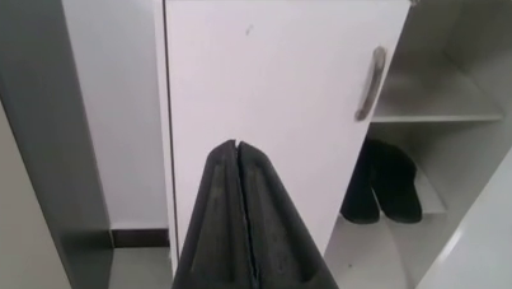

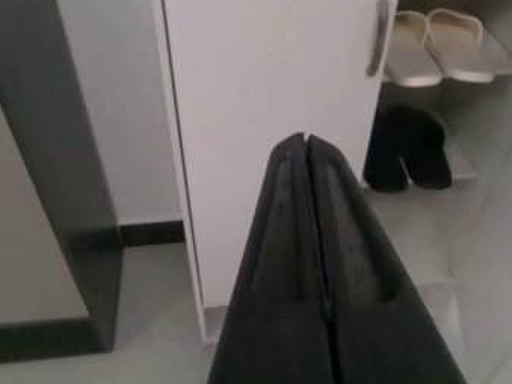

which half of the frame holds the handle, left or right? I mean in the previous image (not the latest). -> right
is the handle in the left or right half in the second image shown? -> right
